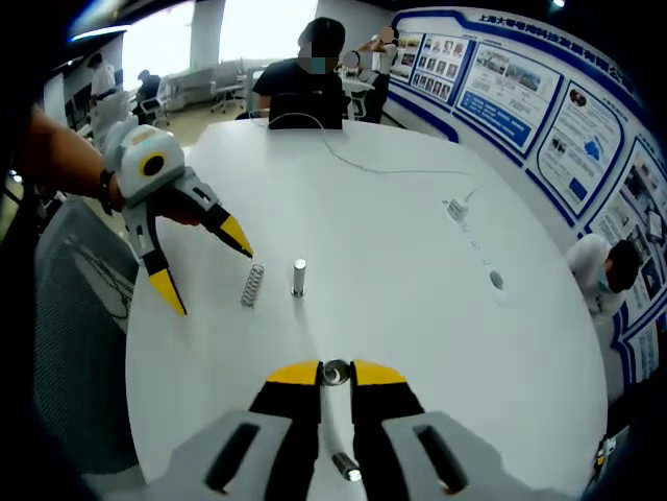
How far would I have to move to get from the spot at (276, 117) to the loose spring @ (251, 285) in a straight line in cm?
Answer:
51.9
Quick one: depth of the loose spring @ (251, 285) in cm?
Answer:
25.0
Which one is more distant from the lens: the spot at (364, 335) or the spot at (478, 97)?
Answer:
spot at (478, 97)
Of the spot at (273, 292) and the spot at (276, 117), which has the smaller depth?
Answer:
spot at (273, 292)
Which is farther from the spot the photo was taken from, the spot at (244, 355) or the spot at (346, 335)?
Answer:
spot at (346, 335)
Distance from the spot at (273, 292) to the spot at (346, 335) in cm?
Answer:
10.0
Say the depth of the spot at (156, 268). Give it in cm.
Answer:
15.5
